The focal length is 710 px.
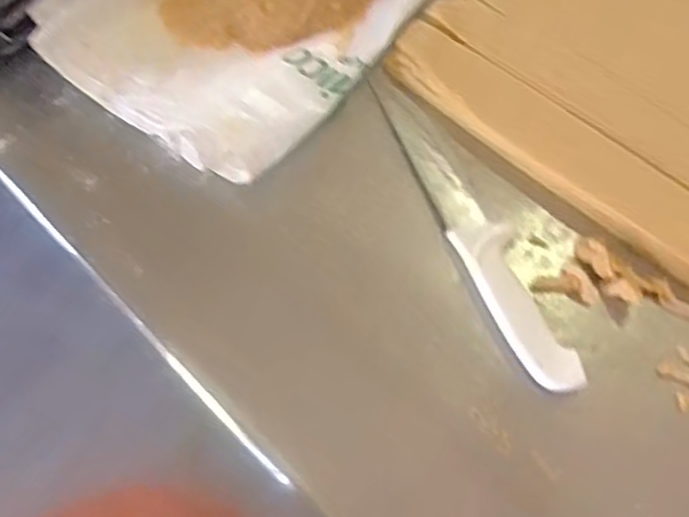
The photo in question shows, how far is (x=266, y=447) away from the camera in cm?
49.5

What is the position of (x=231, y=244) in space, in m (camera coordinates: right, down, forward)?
(-0.087, -0.011, 0.544)

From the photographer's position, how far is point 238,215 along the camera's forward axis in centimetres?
55.1

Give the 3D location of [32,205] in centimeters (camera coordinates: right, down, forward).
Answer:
(-24.7, -4.2, 56.3)

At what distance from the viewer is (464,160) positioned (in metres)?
0.58

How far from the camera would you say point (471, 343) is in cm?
50.5

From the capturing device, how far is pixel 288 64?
1.942ft

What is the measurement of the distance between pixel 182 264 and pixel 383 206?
0.528ft

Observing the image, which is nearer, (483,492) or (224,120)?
(483,492)

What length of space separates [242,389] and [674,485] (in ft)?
0.99

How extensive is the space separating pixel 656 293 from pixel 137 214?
1.302 feet

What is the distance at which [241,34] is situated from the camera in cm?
62.3

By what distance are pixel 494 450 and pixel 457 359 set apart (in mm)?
65

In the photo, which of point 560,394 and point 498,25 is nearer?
point 560,394

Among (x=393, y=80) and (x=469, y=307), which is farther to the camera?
(x=393, y=80)

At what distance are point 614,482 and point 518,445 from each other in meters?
0.07

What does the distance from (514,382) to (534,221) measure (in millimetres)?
134

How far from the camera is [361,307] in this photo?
1.729ft

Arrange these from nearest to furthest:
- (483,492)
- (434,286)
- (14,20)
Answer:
(483,492), (434,286), (14,20)

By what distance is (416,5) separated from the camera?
0.63m

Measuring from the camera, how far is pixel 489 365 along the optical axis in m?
0.50

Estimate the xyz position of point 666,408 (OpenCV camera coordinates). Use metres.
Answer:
(0.224, 0.105, 0.499)

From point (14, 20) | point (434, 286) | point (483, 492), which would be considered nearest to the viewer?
point (483, 492)
